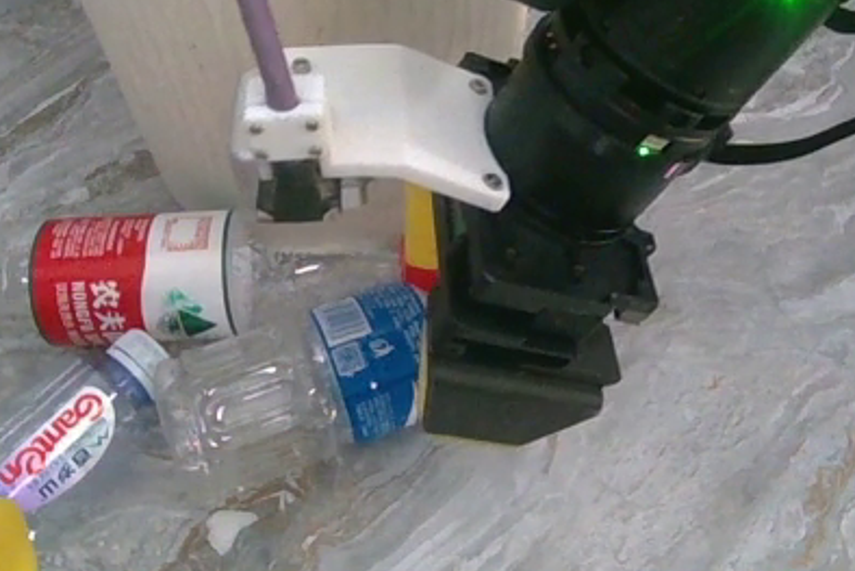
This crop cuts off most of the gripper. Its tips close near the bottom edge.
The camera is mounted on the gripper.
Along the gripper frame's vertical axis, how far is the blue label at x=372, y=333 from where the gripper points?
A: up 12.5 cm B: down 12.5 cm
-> B
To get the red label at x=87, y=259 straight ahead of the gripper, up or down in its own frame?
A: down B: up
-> A
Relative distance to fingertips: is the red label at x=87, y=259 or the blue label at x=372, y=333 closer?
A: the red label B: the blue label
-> B
